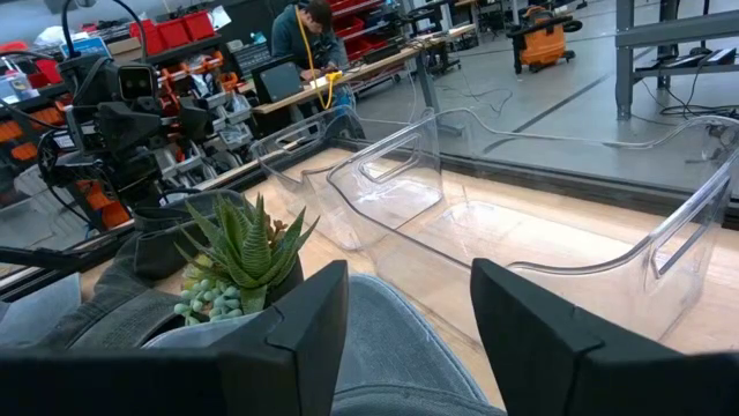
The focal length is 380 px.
Of the spot at x=539, y=60 and the spot at x=710, y=113, the more distant from the viewpoint is the spot at x=539, y=60.
The spot at x=475, y=89 lies at a distance from the spot at x=710, y=113 of about 2.33 m.
From the viewpoint of this photo, the spot at x=382, y=383 is 0.19 m away.
Ranking the spot at x=618, y=88 and the spot at x=475, y=89 by depth, the farther comes out as the spot at x=475, y=89.
For the spot at x=596, y=67 versus the spot at x=213, y=156, the deeper object is the spot at x=596, y=67.
The real-world distance between the spot at x=596, y=67 and the spot at x=539, y=60 is approximately 0.58 m.
The distance from the spot at x=213, y=156 to the spot at x=618, y=88 is 2.70 m.
